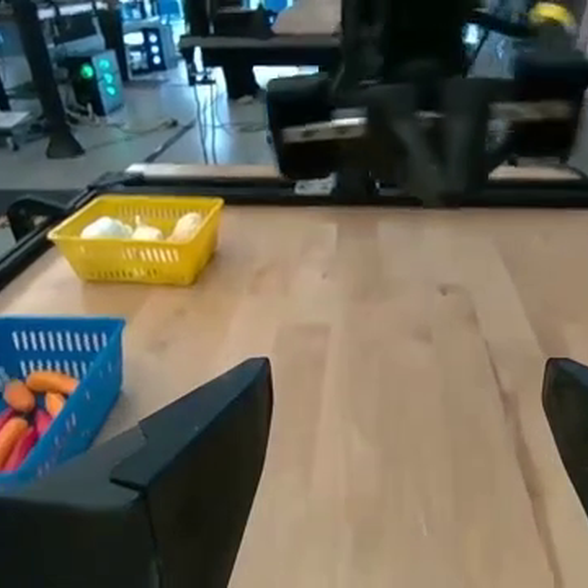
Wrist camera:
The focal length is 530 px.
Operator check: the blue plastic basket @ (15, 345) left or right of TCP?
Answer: left
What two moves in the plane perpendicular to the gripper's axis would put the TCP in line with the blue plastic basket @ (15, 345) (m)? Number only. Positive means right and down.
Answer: -0.280, 0.117
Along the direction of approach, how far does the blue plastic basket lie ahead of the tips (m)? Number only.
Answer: 0.274
